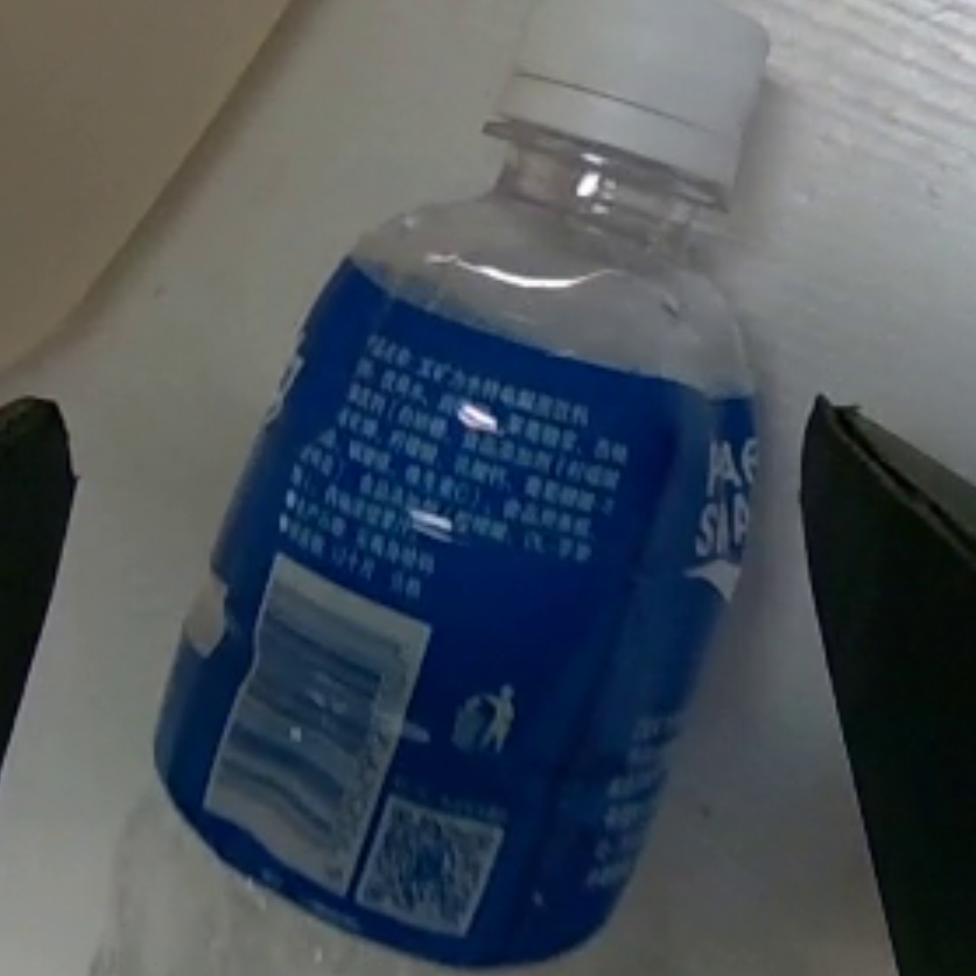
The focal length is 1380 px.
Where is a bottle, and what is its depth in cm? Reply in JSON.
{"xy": [477, 554], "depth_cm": 14.6}
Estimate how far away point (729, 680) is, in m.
0.198
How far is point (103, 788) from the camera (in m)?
0.232
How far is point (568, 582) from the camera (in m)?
0.147
